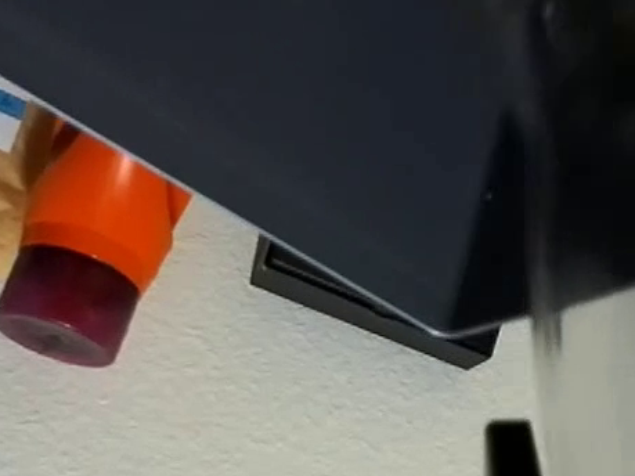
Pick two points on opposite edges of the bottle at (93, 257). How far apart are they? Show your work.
True size ~ 7.2 cm
Edge pixels: (26, 226), (148, 284)
Size in the image = sqrt((148 - 26)**2 + (284 - 226)**2) = 135 px
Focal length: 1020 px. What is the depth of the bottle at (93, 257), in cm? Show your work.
Distance from the camera = focal length * true size / size in the image = 1020 * 7.2 / 135 = 54.4 cm
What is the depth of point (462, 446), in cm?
84.9
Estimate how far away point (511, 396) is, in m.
0.88
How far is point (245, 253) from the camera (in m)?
0.80
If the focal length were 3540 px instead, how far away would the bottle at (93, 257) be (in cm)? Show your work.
Distance from the camera = focal length * true size / size in the image = 3540 * 7.2 / 135 = 188.8 cm
